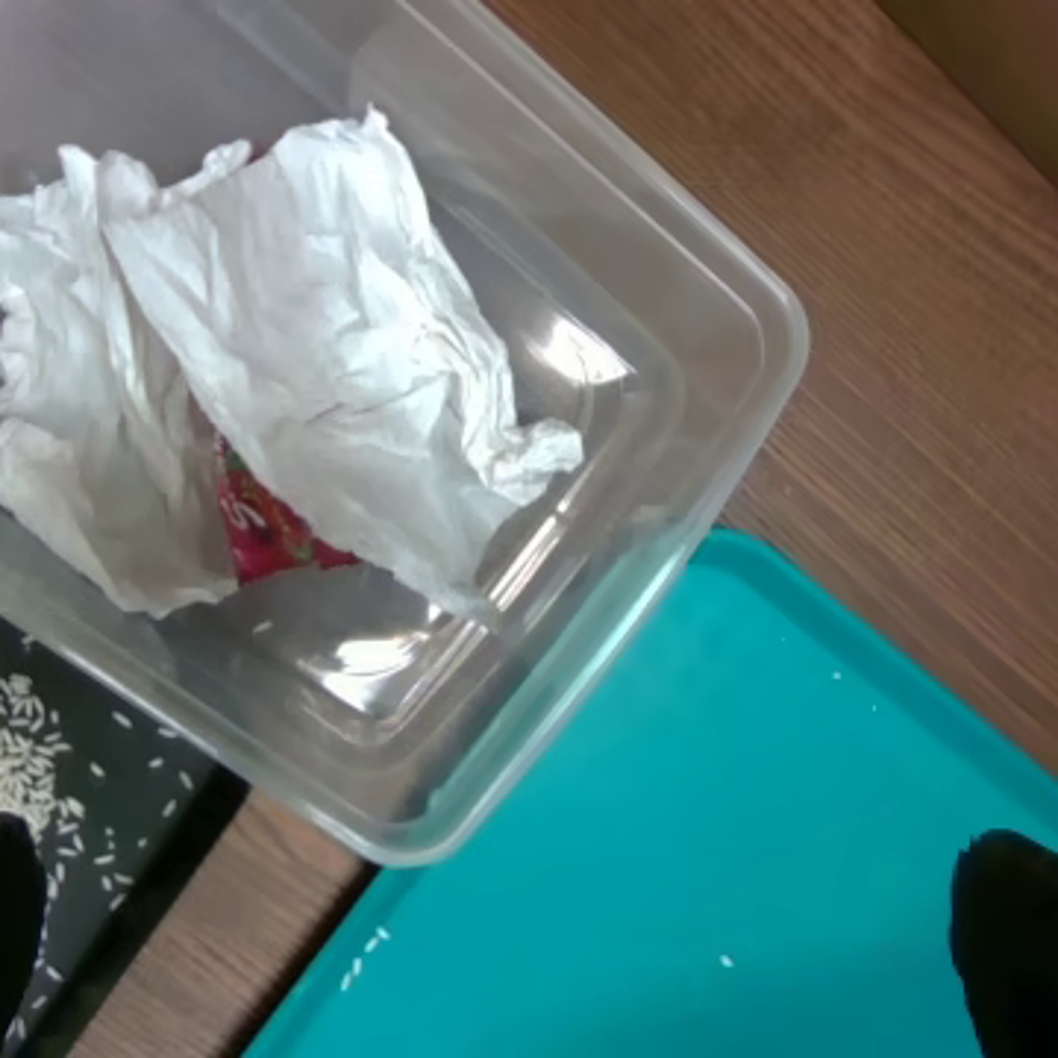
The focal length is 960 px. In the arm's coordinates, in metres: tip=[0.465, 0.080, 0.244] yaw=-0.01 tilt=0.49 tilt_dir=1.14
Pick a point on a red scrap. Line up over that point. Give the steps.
Red scrap: pixel (260, 536)
Going straight down, the gripper lands at: (355, 618)
Gap right in the image ≈ -0.030 m
Gap up in the image ≈ 0.029 m
Image right, in the arm's axes = (cos(yaw), sin(yaw)) = (cos(-0.01), sin(-0.01)) = (1.000, -0.010)
Image up, in the arm's axes = (-sin(yaw), cos(yaw)) = (0.010, 1.000)
Move = gap right · image right + gap up · image up = -0.030 · (1.000, -0.010) + 0.029 · (0.010, 1.000) = (-0.030, 0.029) m
Target = tip + move = (0.465, 0.080) + (-0.030, 0.029) = (0.435, 0.109) m
Distance to move = √((-0.030)² + 0.029²) = 0.042 m
Lined up to begin with (within 0.02 m)? 0.042 ≥ 0.02, so no
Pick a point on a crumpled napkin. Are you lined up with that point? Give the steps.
Crumpled napkin: pixel (265, 351)
Going straight down, the gripper lands at: (355, 618)
Gap right in the image ≈ -0.030 m
Gap up in the image ≈ 0.083 m
Image right, in the arm's axes = (cos(yaw), sin(yaw)) = (cos(-0.01), sin(-0.01)) = (1.000, -0.010)
Image up, in the arm's axes = (-sin(yaw), cos(yaw)) = (0.010, 1.000)
Move = gap right · image right + gap up · image up = -0.030 · (1.000, -0.010) + 0.083 · (0.010, 1.000) = (-0.029, 0.083) m
Target = tip + move = (0.465, 0.080) + (-0.029, 0.083) = (0.436, 0.163) m
Distance to move = √((-0.029)² + 0.083²) = 0.088 m
Lined up (within 0.02 m)? 0.088 ≥ 0.02, so no
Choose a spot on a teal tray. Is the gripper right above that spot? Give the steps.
Teal tray: pixel (739, 853)
Going straight down, the gripper lands at: (355, 618)
Gap right in the image ≈ 0.146 m
Gap up in the image ≈ -0.093 m
Image right, in the arm's axes = (cos(yaw), sin(yaw)) = (cos(-0.01), sin(-0.01)) = (1.000, -0.010)
Image up, in the arm's axes = (-sin(yaw), cos(yaw)) = (0.010, 1.000)
Move = gap right · image right + gap up · image up = 0.146 · (1.000, -0.010) + (-0.093) · (0.010, 1.000) = (0.145, -0.094) m
Target = tip + move = (0.465, 0.080) + (0.145, -0.094) = (0.610, -0.014) m
Distance to move = √(0.145² + (-0.094)²) = 0.173 m
Lined up (within 0.02 m)? 0.173 ≥ 0.02, so no
